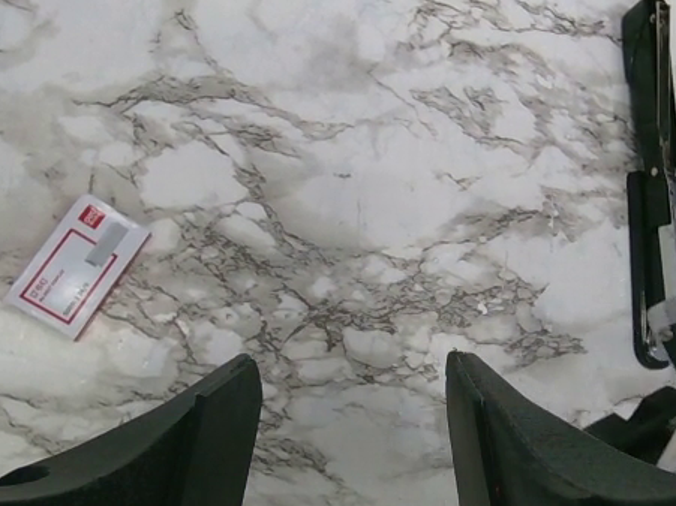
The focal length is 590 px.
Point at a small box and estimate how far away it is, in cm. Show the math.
Location: (80, 262)
Edge pixels: (39, 319), (115, 211)
Apparent span = sqrt((115 - 39)**2 + (319 - 211)**2) = 132 px
Actual span ~ 6.6 cm
Distance = focal length * actual span / apparent span = 590 * 6.6 / 132 = 29.5 cm
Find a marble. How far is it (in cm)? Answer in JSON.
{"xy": [360, 126], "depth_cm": 37.7}
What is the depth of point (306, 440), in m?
0.345
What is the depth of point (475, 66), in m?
0.415
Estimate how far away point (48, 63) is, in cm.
31.3
